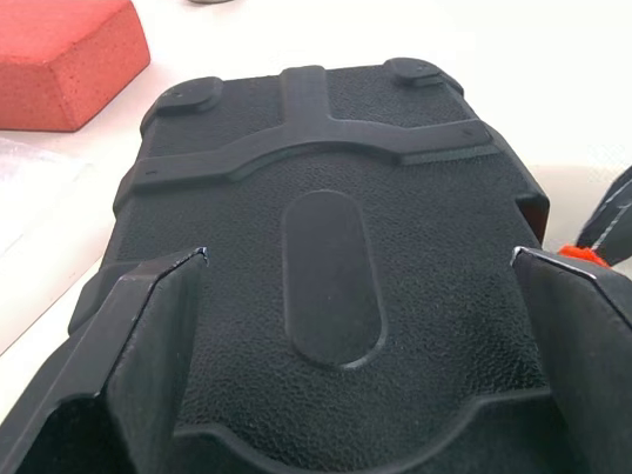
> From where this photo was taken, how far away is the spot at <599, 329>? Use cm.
7 cm
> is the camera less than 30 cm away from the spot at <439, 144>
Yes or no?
yes
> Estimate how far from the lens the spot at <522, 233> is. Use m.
0.13 m
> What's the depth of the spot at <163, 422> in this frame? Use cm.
7 cm
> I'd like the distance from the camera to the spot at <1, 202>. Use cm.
23 cm
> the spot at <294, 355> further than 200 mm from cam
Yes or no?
no
